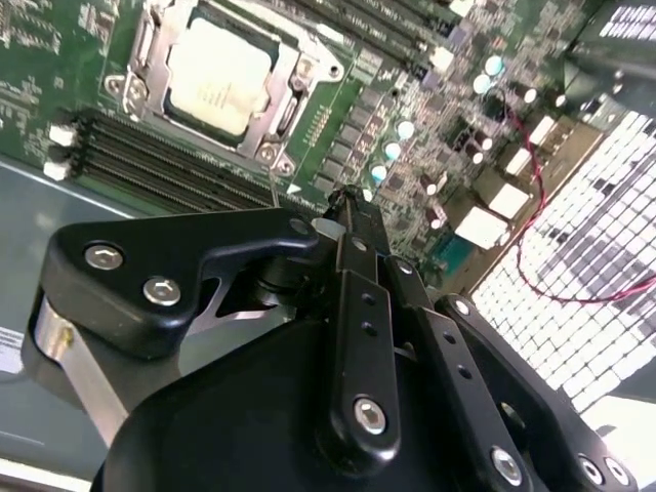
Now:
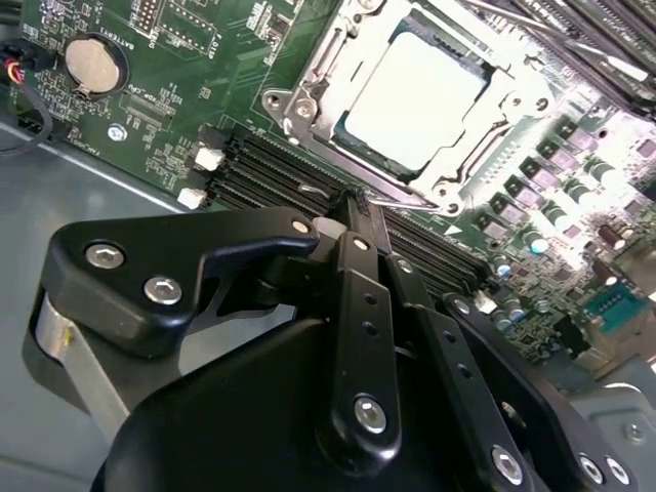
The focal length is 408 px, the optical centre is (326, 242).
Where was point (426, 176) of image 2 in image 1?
[249, 140]
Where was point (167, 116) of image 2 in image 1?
[32, 104]
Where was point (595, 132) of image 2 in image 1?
[388, 92]
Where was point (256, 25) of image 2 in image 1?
[86, 23]
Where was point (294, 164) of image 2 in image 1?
[143, 138]
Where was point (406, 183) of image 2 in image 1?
[235, 148]
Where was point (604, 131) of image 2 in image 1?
[395, 91]
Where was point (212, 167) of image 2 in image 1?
[66, 142]
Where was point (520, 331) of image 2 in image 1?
hidden
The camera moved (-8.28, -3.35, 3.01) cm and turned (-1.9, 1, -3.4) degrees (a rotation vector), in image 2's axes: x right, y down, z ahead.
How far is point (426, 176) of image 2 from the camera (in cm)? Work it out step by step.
Match in image 1: (249, 140)
Lens distortion: small
Without the rotation = (249, 140) rotated by (1.9, -1, 3.4) degrees = (248, 120)
Disparity in x = 248 - 426 = -178 px
Pixels from centre = 248 - 326 = -78 px
Depth = (focal length * move right - pixels from centre * move ahead) / disparity = (408 * (-8.28) - (-78) * 3.01) / (-178) = (-3378.24 - (-234.78)) / (-178) = -3143.46 / (-178) = 17.7 cm
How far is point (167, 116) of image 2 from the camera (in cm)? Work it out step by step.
Match in image 1: (32, 104)
Lens distortion: small
Without the rotation = (32, 104) rotated by (1.9, -1, 3.4) degrees = (27, 69)
Disparity in x = 27 - 167 = -140 px
Pixels from centre = 27 - 326 = -299 px
Depth = (focal length * move right - pixels from centre * move ahead) / disparity = (408 * (-8.28) - (-299) * 3.01) / (-140) = (-3378.24 - (-899.99)) / (-140) = -2478.25 / (-140) = 17.7 cm
